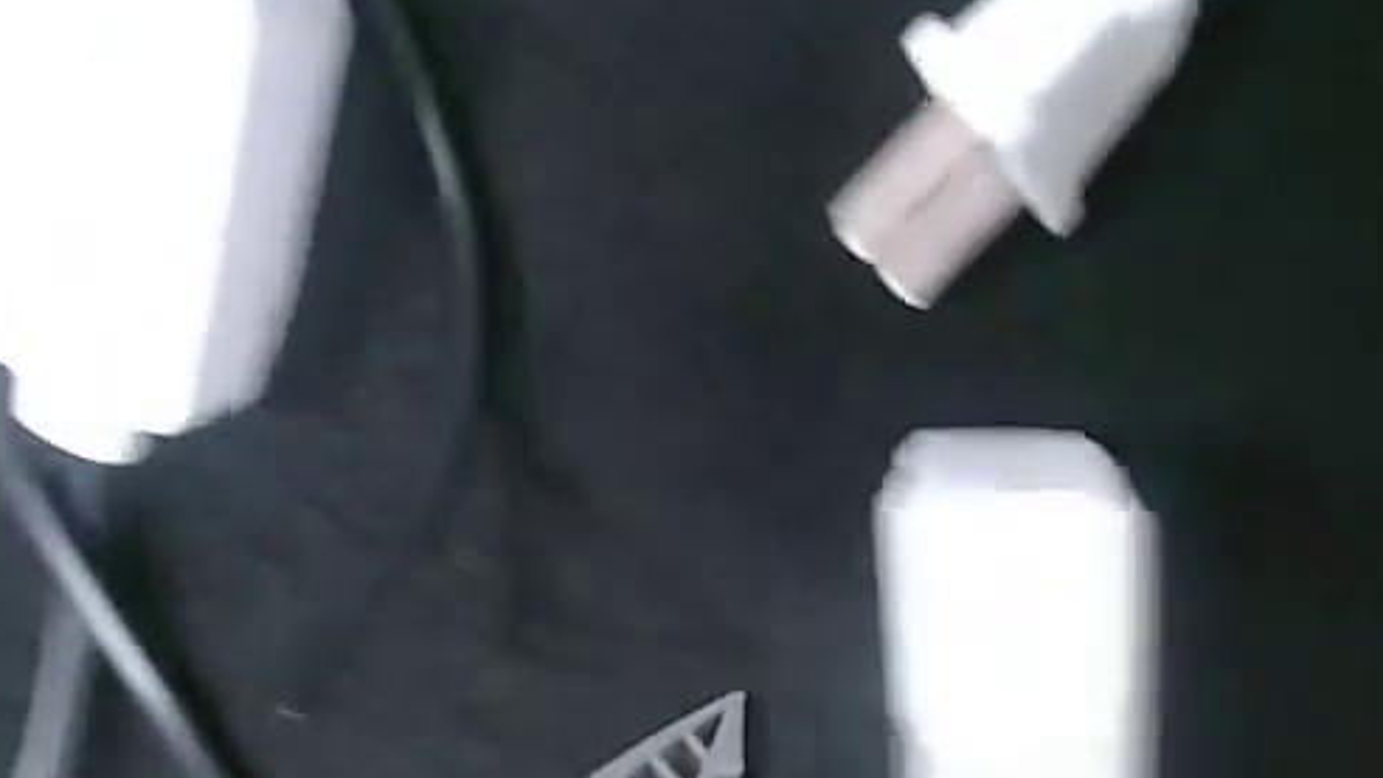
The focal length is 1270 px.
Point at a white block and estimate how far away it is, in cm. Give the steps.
Position in the image: (1018, 697)
Endpoints: (892, 721), (1156, 721)
Size in pixels = 1156 - 892 = 264 px
Actual size ≈ 3.1 cm
Depth = focal length · actual size / size in pixels = 1270 · 3.1 / 264 = 14.9 cm
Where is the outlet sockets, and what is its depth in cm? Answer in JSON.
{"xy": [130, 195], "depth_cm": 13.7}
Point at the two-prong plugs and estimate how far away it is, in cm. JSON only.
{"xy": [1061, 91], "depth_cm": 13.6}
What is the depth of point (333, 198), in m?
0.151
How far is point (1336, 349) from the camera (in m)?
0.139
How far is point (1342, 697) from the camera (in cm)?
14.5
